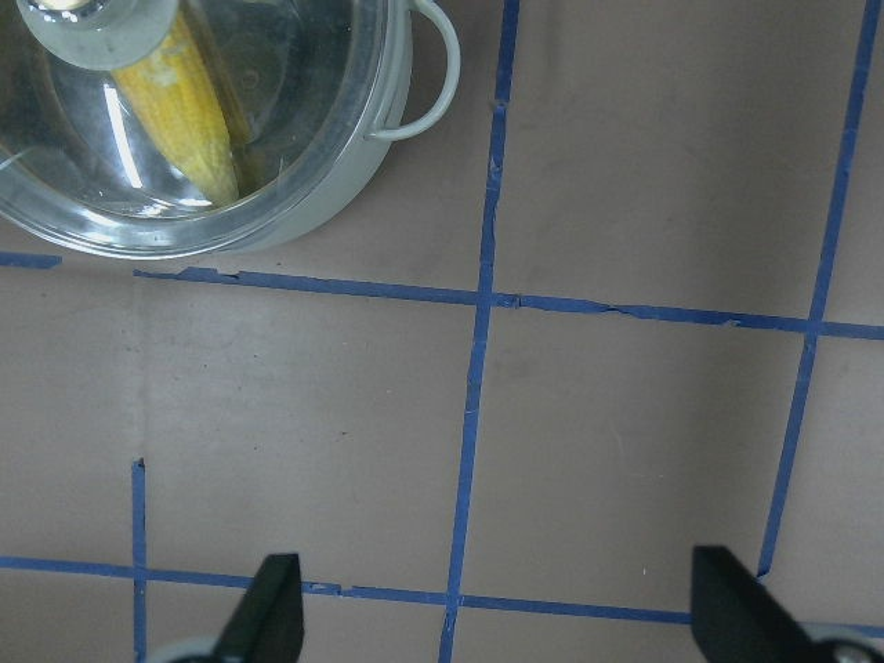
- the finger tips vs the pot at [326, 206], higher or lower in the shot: Lower
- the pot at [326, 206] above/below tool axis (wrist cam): Up 4.2 inches
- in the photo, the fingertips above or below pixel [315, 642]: Above
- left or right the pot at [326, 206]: Left
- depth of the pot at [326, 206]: 14.4 inches
